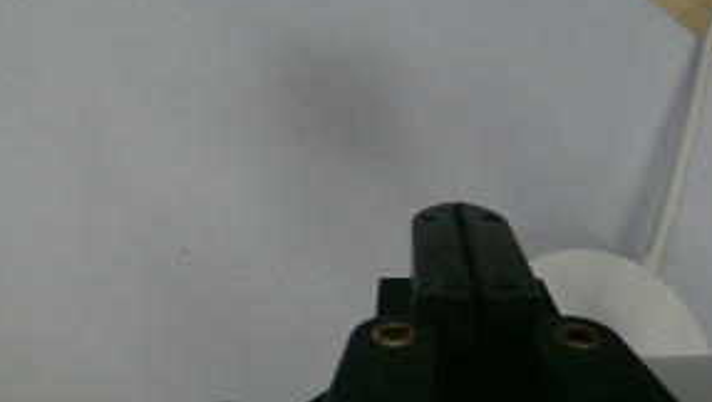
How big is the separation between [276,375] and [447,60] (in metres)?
0.152

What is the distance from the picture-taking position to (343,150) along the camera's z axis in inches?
8.88

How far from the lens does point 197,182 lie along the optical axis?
0.216 m

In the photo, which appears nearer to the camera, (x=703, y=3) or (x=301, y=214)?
(x=301, y=214)

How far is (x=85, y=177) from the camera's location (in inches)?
8.34

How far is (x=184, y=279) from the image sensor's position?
0.205 m

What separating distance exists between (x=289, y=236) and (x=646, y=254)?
0.150 m

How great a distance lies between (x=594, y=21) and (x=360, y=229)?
15.8 centimetres

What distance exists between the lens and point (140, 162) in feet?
0.707

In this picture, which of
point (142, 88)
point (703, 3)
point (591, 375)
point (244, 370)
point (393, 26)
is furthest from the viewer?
point (703, 3)

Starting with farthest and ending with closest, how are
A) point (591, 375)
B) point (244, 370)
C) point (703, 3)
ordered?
point (703, 3)
point (244, 370)
point (591, 375)

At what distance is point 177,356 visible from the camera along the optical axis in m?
0.198

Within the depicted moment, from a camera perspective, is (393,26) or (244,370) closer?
(244,370)

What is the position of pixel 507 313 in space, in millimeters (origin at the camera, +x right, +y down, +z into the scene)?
(21, 16, 75)

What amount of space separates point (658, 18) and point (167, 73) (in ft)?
0.777

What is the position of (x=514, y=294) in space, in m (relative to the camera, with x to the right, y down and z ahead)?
(0.023, 0.013, 0.075)

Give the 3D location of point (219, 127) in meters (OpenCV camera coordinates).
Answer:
(-0.055, -0.030, 0.223)

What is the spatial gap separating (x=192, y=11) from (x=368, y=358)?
209mm

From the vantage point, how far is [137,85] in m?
0.224

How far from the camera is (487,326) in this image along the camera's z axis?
7.5 centimetres

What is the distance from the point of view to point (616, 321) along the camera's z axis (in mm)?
187

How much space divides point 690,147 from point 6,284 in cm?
28.7

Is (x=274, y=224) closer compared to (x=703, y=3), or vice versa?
(x=274, y=224)
